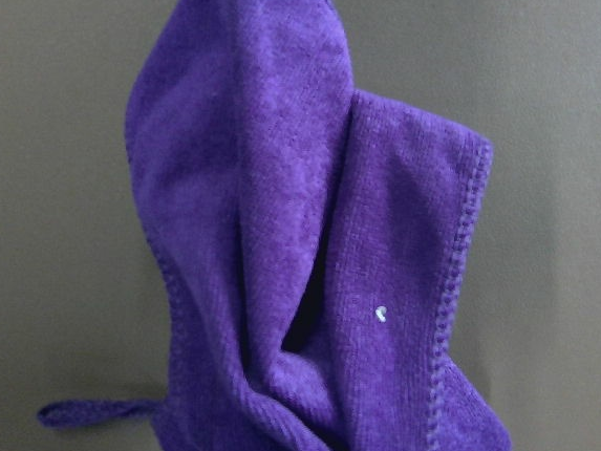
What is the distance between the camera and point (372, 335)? 14.2 cm
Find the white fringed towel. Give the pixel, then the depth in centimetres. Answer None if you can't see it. None
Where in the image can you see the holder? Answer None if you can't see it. None
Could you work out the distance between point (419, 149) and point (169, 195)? 7.7 cm
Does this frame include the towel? Yes
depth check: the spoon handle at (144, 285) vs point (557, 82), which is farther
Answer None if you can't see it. None
